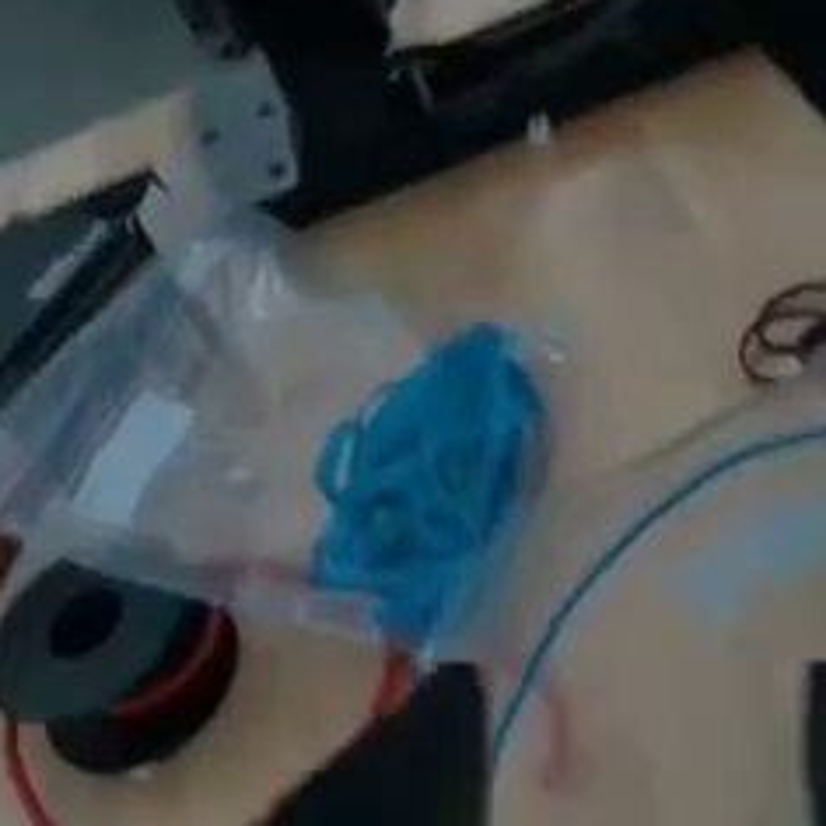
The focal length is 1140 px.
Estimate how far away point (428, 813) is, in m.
0.075
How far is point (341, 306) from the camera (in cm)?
37.1
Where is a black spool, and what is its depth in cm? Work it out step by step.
Pixel: (110, 666)
Endpoints: (76, 765), (136, 585)
Span in pixels = sqrt((136 - 76)^2 + (765 - 585)^2) = 190 px
Real span: about 5.8 cm
Distance = focal length * real span / span in pixels = 1140 * 5.8 / 190 = 34.8 cm
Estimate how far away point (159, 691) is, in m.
0.334
